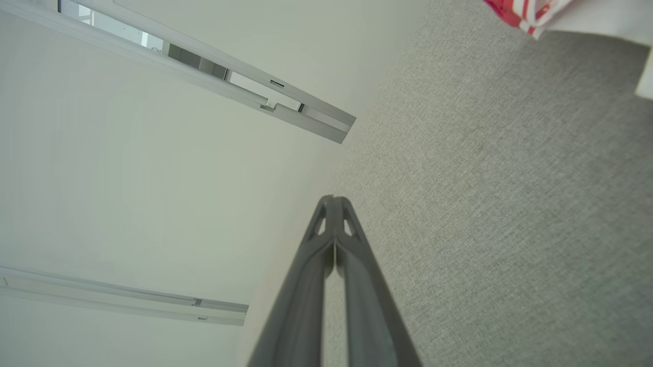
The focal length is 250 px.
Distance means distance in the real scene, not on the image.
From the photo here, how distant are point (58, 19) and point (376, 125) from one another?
707mm

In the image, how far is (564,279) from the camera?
11.4 centimetres

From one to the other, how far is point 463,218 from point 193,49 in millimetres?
658

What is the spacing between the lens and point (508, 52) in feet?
0.583

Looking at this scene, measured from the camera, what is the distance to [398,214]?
22.8 centimetres

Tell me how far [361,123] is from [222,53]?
0.420m

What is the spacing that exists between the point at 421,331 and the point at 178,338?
1.245m

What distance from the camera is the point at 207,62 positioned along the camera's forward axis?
1.988ft

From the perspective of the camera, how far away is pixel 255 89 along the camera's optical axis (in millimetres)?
642

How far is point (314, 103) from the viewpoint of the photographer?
26.64 inches

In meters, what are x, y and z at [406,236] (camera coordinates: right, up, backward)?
(0.068, -0.045, -0.211)

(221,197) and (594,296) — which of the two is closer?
(594,296)

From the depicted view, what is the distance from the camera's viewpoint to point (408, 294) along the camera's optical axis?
0.627ft

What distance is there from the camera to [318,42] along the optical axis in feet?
1.950

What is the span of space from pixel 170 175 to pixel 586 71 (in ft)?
2.810

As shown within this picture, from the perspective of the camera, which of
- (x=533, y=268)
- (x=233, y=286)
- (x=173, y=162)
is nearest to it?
(x=533, y=268)

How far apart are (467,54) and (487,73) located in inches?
1.58

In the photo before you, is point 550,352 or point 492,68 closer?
point 550,352

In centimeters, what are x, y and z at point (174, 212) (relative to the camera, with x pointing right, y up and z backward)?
(-49.0, -9.7, -80.9)

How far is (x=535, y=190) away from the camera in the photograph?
0.135 metres

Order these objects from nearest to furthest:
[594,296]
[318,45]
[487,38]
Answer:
[594,296]
[487,38]
[318,45]

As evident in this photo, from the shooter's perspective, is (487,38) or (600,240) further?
(487,38)

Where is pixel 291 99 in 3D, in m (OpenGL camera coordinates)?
(-0.090, 0.221, -0.670)
